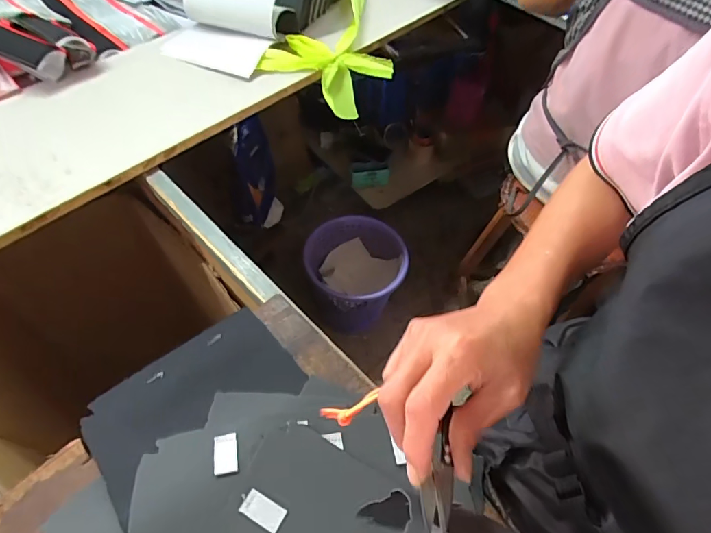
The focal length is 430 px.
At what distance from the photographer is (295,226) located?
144.8cm

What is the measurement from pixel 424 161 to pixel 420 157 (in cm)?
1.9

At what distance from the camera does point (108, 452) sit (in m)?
0.409

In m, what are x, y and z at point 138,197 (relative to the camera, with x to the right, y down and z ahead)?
(-0.414, -0.132, 0.821)

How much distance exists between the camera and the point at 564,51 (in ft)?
2.354

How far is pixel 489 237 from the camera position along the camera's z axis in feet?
3.762

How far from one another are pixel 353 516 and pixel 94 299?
0.778 metres

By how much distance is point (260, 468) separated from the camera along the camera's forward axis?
1.277 ft

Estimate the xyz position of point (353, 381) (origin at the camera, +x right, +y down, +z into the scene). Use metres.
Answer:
(-0.002, 0.125, 0.463)

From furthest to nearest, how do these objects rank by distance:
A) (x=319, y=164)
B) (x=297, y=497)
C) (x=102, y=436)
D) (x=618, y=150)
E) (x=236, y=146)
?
(x=319, y=164) → (x=236, y=146) → (x=102, y=436) → (x=297, y=497) → (x=618, y=150)

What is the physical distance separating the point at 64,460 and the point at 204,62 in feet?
2.528

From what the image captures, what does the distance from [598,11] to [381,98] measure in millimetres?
770

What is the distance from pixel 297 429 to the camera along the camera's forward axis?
41.6 cm

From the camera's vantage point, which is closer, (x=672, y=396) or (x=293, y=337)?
(x=672, y=396)

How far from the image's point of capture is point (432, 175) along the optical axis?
1.463 meters

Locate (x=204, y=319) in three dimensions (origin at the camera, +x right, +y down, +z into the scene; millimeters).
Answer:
(-371, 131, 1057)

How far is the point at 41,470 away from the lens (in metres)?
0.401

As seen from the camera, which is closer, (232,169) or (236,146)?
(236,146)

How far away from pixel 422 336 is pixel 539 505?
0.687 ft

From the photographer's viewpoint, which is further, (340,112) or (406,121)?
(406,121)

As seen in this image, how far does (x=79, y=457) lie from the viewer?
1.341 feet

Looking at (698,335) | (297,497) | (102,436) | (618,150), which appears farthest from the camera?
(102,436)

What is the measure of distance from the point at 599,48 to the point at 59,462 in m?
0.842
